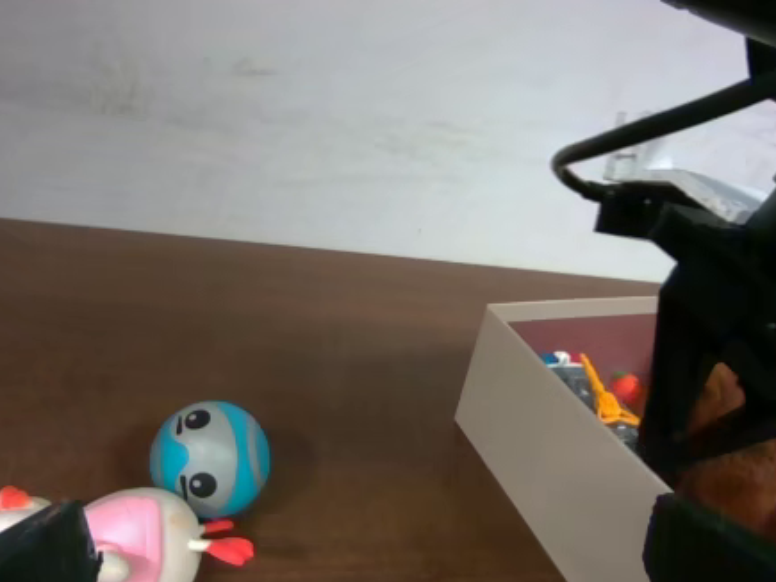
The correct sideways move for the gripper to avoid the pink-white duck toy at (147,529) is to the right.
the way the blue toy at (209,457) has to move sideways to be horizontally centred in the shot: right.
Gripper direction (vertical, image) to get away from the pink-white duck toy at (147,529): up.
